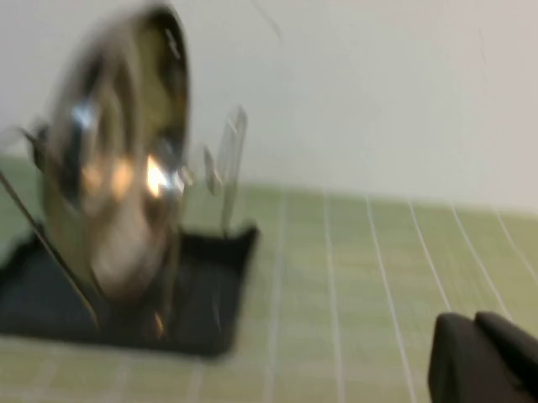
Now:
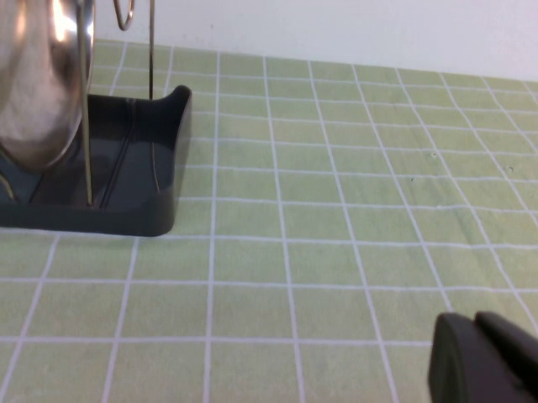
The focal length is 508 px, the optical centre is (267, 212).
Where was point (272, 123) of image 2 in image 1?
[331, 257]
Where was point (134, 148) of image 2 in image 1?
[203, 276]
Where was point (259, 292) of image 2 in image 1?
out of view
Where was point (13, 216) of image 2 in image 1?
[95, 339]
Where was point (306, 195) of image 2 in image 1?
[362, 330]
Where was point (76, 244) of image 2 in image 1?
[146, 369]
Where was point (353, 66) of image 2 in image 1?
[410, 205]
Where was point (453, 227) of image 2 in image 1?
hidden
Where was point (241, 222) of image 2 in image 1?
[299, 355]
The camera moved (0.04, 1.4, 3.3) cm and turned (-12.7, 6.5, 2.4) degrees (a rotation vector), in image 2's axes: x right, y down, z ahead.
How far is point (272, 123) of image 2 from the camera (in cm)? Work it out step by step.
Match in image 1: (331, 257)
Lens distortion: small
Corrected for the turn = (331, 257) rotated by (12.7, -6.5, -2.4) degrees = (272, 142)
Parallax in y = 142 - 123 = 19 px
Pixels from centre = 142 - 212 = -70 px
Depth = (focal length * move down - pixels from centre * move ahead) / parallax = (508 * 1.4 - (-70) * 3.3) / 19 = (711.2 - (-231)) / 19 = 942.2 / 19 = 49.6 cm
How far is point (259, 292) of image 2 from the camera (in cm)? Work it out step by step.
Match in image 1: out of view, so can't triangulate
Estimated depth: about 33.6 cm
